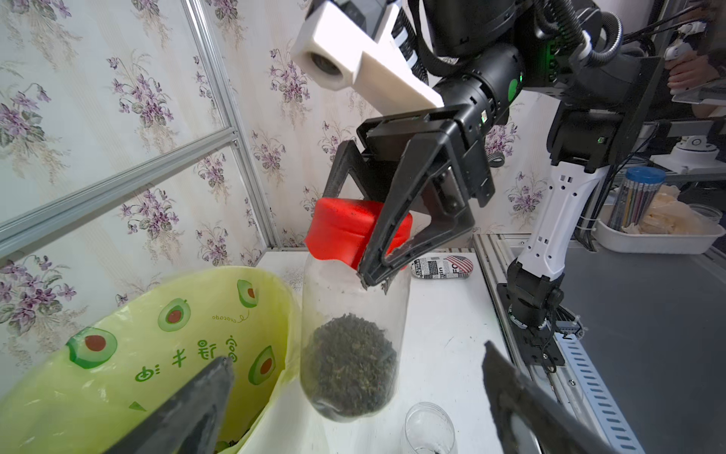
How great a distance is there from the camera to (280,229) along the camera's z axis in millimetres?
963

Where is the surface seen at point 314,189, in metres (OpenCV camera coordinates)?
(-0.149, -0.107, 0.863)

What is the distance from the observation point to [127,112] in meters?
0.526

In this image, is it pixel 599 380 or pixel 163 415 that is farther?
pixel 599 380

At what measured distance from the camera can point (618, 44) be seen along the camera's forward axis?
21.4 centimetres

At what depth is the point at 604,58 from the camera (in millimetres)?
215

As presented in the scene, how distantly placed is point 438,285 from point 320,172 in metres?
0.485

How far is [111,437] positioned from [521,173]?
3.041ft

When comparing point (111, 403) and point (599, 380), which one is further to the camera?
point (599, 380)

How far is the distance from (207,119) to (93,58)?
0.252 m

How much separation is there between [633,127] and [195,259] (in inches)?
35.05

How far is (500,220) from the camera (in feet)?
2.644

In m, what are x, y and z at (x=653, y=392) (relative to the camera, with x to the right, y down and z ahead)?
(0.497, 0.266, 0.428)

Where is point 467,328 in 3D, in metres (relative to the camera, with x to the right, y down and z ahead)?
(0.246, 0.221, 0.575)

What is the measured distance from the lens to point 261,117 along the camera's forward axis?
776mm

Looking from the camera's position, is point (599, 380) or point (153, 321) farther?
point (599, 380)

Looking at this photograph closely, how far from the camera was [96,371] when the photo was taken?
28.9 centimetres

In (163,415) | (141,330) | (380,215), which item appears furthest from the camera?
(141,330)

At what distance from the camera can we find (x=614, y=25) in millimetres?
212

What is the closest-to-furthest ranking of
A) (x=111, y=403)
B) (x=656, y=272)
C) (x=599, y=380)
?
(x=111, y=403) → (x=599, y=380) → (x=656, y=272)

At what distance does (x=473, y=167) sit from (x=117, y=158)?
25.95 inches

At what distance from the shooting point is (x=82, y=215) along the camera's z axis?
1.365ft

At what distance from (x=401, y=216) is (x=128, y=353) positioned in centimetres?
38.6
